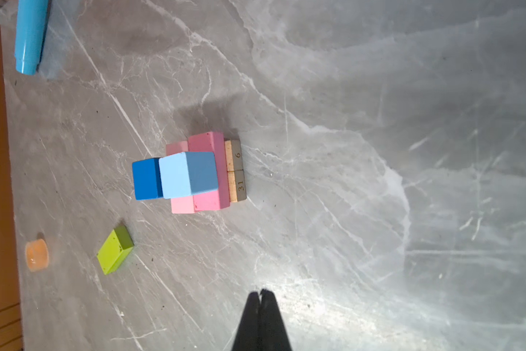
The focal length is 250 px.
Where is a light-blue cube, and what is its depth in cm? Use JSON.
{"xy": [187, 170], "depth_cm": 17.2}
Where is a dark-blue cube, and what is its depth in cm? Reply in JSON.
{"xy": [146, 168], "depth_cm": 19.5}
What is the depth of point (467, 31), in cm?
13.8
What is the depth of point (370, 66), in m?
0.164
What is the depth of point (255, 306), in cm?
8.3
